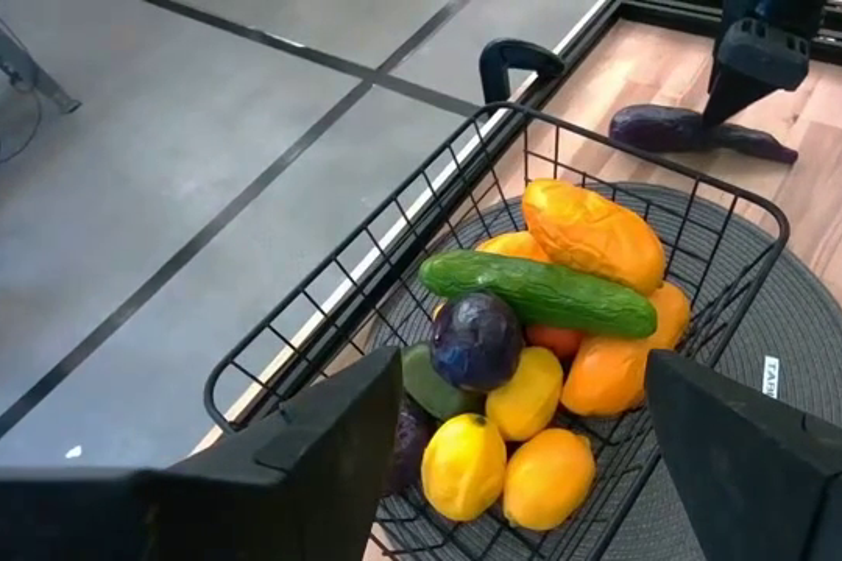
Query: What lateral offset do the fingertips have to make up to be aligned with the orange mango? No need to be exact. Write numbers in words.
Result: right: six centimetres
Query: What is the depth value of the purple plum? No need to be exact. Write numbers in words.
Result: thirty centimetres
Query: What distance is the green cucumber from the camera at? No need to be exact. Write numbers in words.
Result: thirty-three centimetres
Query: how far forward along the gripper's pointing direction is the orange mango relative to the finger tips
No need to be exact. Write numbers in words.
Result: twenty-two centimetres
